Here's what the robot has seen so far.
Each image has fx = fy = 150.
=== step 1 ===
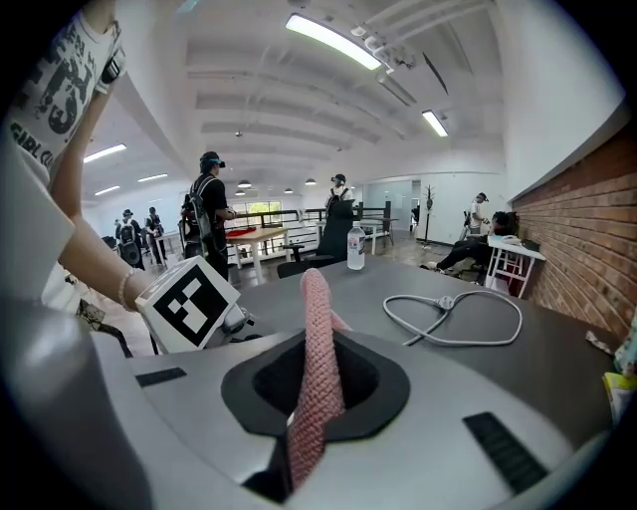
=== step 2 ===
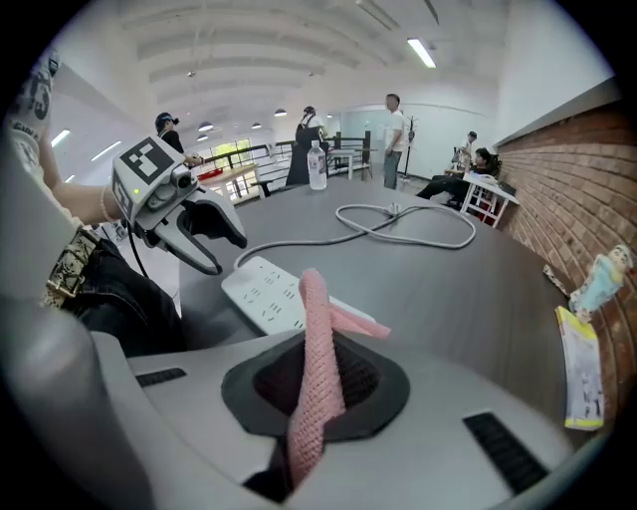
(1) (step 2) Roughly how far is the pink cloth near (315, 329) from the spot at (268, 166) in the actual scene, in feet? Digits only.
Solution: 11.7
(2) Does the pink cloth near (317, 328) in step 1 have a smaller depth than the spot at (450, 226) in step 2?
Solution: Yes
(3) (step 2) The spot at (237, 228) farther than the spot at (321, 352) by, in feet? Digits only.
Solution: 0.4
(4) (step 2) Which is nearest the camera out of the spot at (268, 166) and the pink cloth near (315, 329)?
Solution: pink cloth near (315, 329)
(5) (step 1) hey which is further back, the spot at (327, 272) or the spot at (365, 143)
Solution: spot at (365, 143)
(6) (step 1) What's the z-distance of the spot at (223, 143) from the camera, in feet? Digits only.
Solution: 11.0
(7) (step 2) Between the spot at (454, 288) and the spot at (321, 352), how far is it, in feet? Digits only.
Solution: 0.9
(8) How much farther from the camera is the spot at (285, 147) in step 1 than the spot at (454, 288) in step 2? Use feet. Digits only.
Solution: 13.8
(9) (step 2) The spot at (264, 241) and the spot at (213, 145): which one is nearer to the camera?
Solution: spot at (264, 241)
